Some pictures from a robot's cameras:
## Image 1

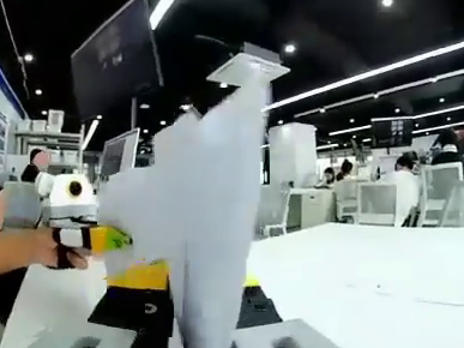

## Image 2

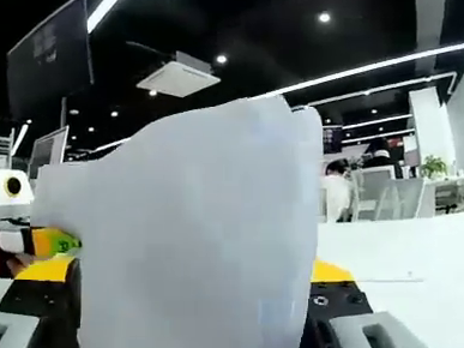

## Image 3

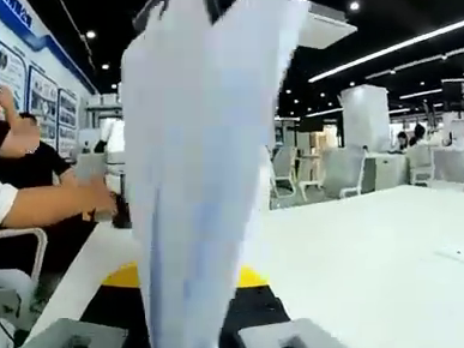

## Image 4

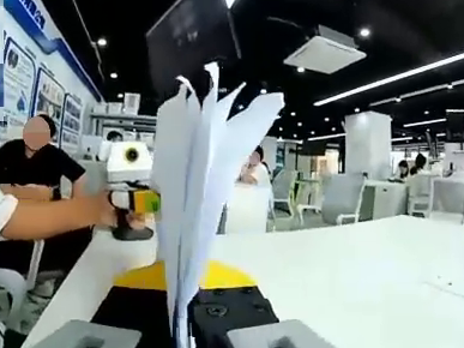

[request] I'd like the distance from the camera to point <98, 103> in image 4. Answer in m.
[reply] 4.7
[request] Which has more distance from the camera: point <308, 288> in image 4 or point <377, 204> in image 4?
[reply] point <377, 204> in image 4
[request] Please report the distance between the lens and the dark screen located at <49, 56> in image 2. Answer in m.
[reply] 0.7
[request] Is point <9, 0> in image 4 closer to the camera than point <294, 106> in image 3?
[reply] yes
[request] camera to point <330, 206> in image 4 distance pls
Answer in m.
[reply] 2.5
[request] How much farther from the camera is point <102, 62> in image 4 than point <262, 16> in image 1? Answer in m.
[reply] 1.6
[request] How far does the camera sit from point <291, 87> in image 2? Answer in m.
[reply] 4.3
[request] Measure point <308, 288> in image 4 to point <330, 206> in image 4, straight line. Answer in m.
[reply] 2.3
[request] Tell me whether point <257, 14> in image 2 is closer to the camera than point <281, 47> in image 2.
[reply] yes
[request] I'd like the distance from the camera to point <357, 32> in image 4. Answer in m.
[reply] 2.9
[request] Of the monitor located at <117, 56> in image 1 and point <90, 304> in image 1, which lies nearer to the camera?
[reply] point <90, 304> in image 1
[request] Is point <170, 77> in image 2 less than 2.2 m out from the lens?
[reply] no
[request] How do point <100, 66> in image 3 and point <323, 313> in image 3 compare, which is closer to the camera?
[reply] point <323, 313> in image 3
